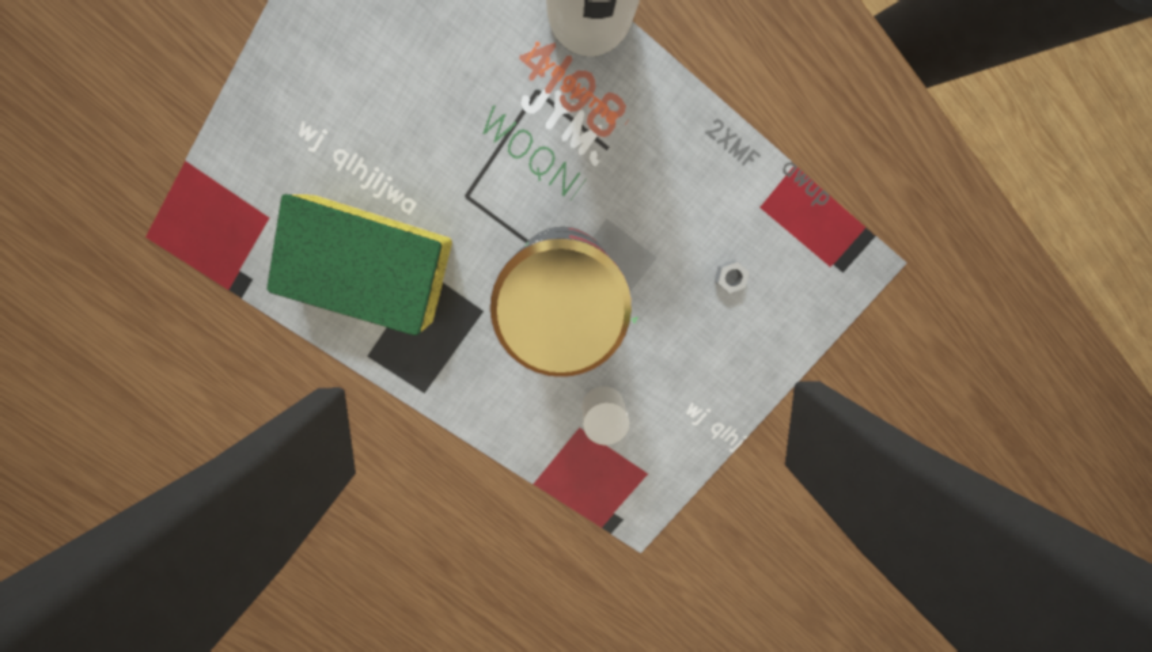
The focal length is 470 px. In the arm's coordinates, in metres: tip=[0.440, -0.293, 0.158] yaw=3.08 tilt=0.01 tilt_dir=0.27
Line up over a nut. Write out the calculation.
Nut: at (739, 280)
Going straight down, the gripper lands at: (569, 311)
Gap right in the picture ≈ 0.122 m
Gap up in the picture ≈ -0.006 m (measured in the arm's xy plane; from this camera angle, the point appears above the landing spot)
Picture right, in the arm's axes = (cos(yaw), sin(yaw)) = (cos(3.08), sin(3.08)) = (-0.998, 0.062)
Picture up, in the arm's axes = (-sin(yaw), cos(yaw)) = (-0.062, -0.998)
Move = gap right * picture right + gap up * picture up = 0.122 * (-0.998, 0.062) + (-0.006) * (-0.062, -0.998) = (-0.121, 0.014) m
Goal = tip + move = (0.440, -0.293) + (-0.121, 0.014) = (0.319, -0.279) m
Length of the move = sqrt((-0.121)^2 + 0.014^2) = 0.122 m
Lined up to begin with (within 0.02 m)? 0.122 >= 0.02, so no
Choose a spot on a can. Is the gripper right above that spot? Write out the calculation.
Can: at (560, 304)
Going straight down, the gripper lands at: (569, 311)
Gap right in the picture ≈ -0.003 m
Gap up in the picture ≈ 0.003 m
Picture right, in the arm's axes = (cos(yaw), sin(yaw)) = (cos(3.08), sin(3.08)) = (-0.998, 0.062)
Picture up, in the arm's axes = (-sin(yaw), cos(yaw)) = (-0.062, -0.998)
Move = gap right * picture right + gap up * picture up = -0.003 * (-0.998, 0.062) + 0.003 * (-0.062, -0.998) = (0.003, -0.003) m
Goal = tip + move = (0.440, -0.293) + (0.003, -0.003) = (0.443, -0.296) m
Length of the move = sqrt(0.003^2 + (-0.003)^2) = 0.004 m
Lined up (within 0.02 m)? 0.004 < 0.02, so yes
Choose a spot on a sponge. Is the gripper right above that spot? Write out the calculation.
Sponge: at (356, 262)
Going straight down, the gripper lands at: (569, 311)
Gap right in the picture ≈ -0.132 m
Gap up in the picture ≈ 0.012 m
Picture right, in the arm's axes = (cos(yaw), sin(yaw)) = (cos(3.08), sin(3.08)) = (-0.998, 0.062)
Picture up, in the arm's axes = (-sin(yaw), cos(yaw)) = (-0.062, -0.998)
Move = gap right * picture right + gap up * picture up = -0.132 * (-0.998, 0.062) + 0.012 * (-0.062, -0.998) = (0.131, -0.020) m
Goal = tip + move = (0.440, -0.293) + (0.131, -0.020) = (0.571, -0.313) m
Length of the move = sqrt(0.131^2 + (-0.020)^2) = 0.133 m
Lined up (within 0.02 m)? 0.133 >= 0.02, so no
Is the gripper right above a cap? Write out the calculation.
Cap: at (605, 416)
Going straight down, the gripper lands at: (569, 311)
Gap right in the picture ≈ 0.026 m
Gap up in the picture ≈ -0.097 m
Picture right, in the arm's axes = (cos(yaw), sin(yaw)) = (cos(3.08), sin(3.08)) = (-0.998, 0.062)
Picture up, in the arm's axes = (-sin(yaw), cos(yaw)) = (-0.062, -0.998)
Move = gap right * picture right + gap up * picture up = 0.026 * (-0.998, 0.062) + (-0.097) * (-0.062, -0.998) = (-0.020, 0.098) m
Goal = tip + move = (0.440, -0.293) + (-0.020, 0.098) = (0.420, -0.195) m
Length of the move = sqrt((-0.020)^2 + 0.098^2) = 0.100 m
Lined up (within 0.02 m)? 0.100 >= 0.02, so no
